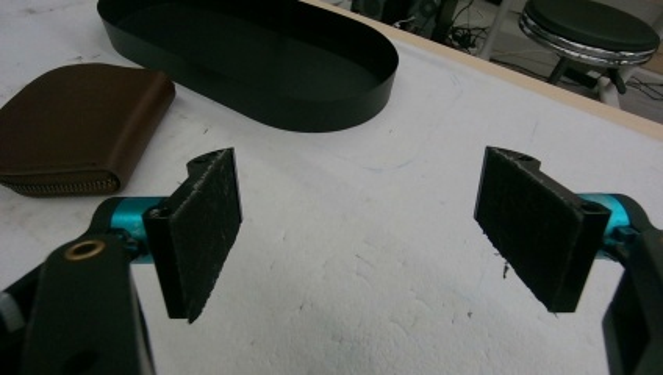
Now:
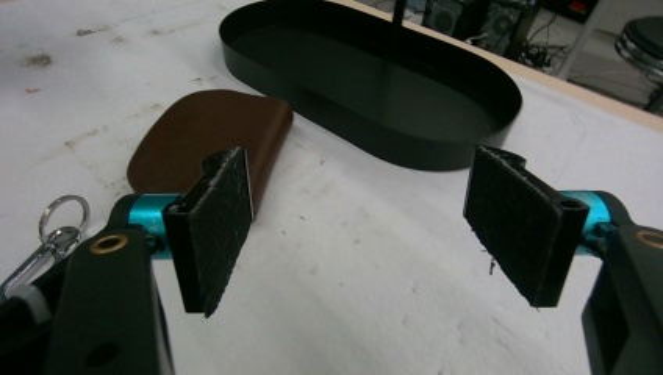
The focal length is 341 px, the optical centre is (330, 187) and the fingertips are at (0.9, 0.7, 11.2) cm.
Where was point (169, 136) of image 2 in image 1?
[28, 112]
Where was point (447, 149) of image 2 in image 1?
[331, 109]
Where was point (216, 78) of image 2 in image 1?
[100, 57]
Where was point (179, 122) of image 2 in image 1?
[40, 98]
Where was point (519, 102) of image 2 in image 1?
[396, 61]
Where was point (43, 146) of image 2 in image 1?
out of view
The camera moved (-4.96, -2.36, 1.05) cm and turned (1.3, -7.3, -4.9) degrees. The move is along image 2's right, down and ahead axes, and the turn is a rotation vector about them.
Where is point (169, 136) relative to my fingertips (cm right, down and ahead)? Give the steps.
Same point in image 1: (28, 112)
Lens distortion: small
Corrected for the turn = (28, 112) rotated by (-1.3, 7.3, 4.9) degrees = (105, 105)
Shift in x = 105 - 169 = -64 px
Pixels from centre = 105 - 330 = -225 px
Depth = (focal length · move right - pixels from centre · move ahead) / shift = (341 · (-4.96) - (-225) · 1.05) / (-64) = (-1691.36 - (-236.25)) / (-64) = -1455.11 / (-64) = 22.7 cm
Right of the camera = (x - centre x) · depth / focal length = (169 - 330) · 22.7 / 341 = -10.7 cm
Down from the camera = (y - centre y) · depth / focal length = (136 - 187) · 22.7 / 341 = -3.4 cm
From the fingertips = (right, down, depth) - fingertips = (-10.7, -3.4, 22.7) - (0.9, 0.7, 11.2) = (-11.6, -4.1, 11.5) cm
If I closed now, would that point be between the fingertips? no
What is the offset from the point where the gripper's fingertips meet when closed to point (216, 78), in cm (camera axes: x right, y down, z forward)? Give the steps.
Same point in image 1: (100, 57)
Lens distortion: small
Corrected for the turn = (100, 57) rotated by (-1.3, 7.3, 4.9) degrees = (170, 59)
Shift in x = 170 - 216 = -46 px
Pixels from centre = 170 - 330 = -160 px
Depth = (focal length · move right - pixels from centre · move ahead) / shift = (341 · (-4.96) - (-160) · 1.05) / (-46) = (-1691.36 - (-168)) / (-46) = -1523.36 / (-46) = 33.1 cm
Right of the camera = (x - centre x) · depth / focal length = (216 - 330) · 33.1 / 341 = -11.1 cm
Down from the camera = (y - centre y) · depth / focal length = (78 - 187) · 33.1 / 341 = -10.6 cm
From the fingertips = (right, down, depth) - fingertips = (-11.1, -10.6, 33.1) - (0.9, 0.7, 11.2) = (-12.0, -11.3, 21.9) cm
If I closed now, would that point be between the fingertips? no
